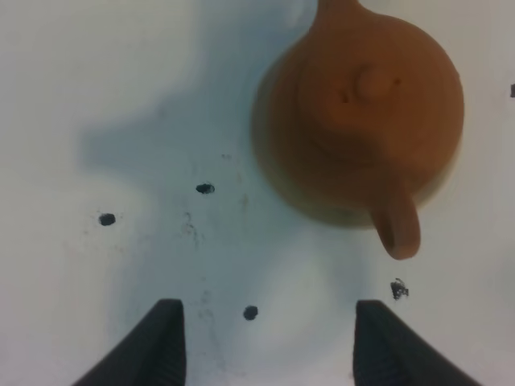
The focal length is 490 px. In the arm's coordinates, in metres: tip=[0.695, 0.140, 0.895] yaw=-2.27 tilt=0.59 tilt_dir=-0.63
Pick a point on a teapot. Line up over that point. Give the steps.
Teapot: at (363, 121)
Where the gripper would land: (279, 300)
Error right in the image ≈ 0.035 m
Error up in the image ≈ 0.072 m
Image right, in the arm's axes = (cos(yaw), sin(yaw)) = (cos(-2.27), sin(-2.27)) = (-0.644, -0.765)
Image up, in the arm's axes = (-sin(yaw), cos(yaw)) = (0.765, -0.644)
Move = error right · image right + error up · image up = 0.035 · (-0.644, -0.765) + 0.072 · (0.765, -0.644) = (0.033, -0.073) m
Goal = tip + move = (0.695, 0.140) + (0.033, -0.073) = (0.728, 0.067) m
Distance to move = √(0.033² + (-0.073)²) = 0.080 m
Already lined up (within 0.02 m)? 0.080 ≥ 0.02, so no
